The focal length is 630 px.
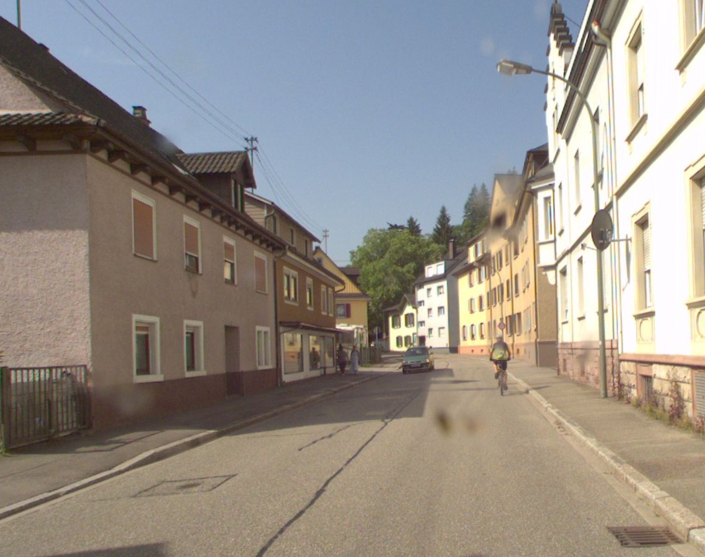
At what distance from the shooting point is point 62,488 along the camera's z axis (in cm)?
845

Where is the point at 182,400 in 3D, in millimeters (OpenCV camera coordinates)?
(-4100, 3063, 16474)

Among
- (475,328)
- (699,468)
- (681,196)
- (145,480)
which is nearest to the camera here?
(699,468)

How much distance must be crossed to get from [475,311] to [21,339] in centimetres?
5606

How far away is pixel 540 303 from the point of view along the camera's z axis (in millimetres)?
32406

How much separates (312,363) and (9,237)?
895 inches

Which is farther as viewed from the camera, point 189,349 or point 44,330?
point 189,349

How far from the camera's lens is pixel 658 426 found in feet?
29.0

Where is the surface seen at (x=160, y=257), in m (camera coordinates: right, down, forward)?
(-4.31, -0.41, 15.81)

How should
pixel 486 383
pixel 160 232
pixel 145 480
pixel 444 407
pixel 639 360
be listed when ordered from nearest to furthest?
pixel 145 480, pixel 639 360, pixel 444 407, pixel 160 232, pixel 486 383

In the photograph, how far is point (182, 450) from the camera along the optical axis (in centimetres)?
1134

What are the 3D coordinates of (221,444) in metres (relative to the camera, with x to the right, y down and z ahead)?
(-2.26, 2.99, 11.68)

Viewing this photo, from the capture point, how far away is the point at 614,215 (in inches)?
527

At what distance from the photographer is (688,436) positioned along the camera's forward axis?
25.3 ft

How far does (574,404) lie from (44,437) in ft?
32.8

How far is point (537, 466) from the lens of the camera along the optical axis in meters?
7.25

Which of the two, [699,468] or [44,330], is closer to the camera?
[699,468]

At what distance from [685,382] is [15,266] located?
12185 millimetres

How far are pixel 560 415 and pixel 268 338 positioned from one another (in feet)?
47.2

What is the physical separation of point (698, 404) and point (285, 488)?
5927 millimetres

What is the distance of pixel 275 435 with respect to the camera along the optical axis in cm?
1198

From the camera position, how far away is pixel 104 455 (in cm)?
1026

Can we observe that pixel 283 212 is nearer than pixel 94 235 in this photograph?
No
